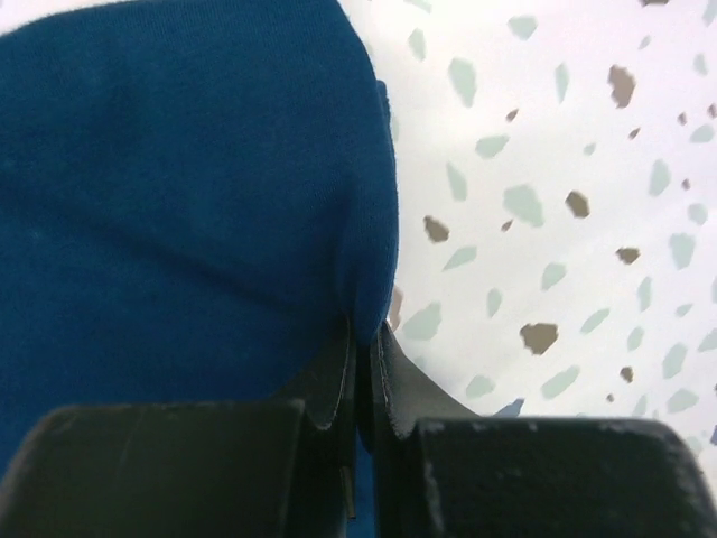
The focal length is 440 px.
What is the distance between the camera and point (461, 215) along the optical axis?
172mm

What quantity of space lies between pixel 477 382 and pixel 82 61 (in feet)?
0.590

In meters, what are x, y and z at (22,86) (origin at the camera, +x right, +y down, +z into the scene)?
(-0.093, -0.051, 0.118)

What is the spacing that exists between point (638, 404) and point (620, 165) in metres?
0.124

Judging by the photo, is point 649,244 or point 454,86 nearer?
point 454,86

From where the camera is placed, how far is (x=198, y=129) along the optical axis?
131 mm

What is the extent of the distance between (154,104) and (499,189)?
12.5 centimetres

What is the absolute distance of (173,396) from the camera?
0.145 metres

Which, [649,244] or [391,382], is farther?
[649,244]

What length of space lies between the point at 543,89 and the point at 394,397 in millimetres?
147

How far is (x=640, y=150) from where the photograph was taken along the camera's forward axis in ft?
0.632

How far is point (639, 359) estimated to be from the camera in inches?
8.64

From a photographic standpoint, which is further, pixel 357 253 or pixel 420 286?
pixel 420 286

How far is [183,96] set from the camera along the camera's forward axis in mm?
128

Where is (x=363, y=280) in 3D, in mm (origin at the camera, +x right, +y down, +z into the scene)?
(-1, 1, 136)

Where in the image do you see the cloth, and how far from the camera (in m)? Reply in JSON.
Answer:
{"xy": [179, 191], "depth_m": 0.132}

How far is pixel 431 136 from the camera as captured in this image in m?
0.162

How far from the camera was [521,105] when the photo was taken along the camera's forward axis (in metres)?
0.171
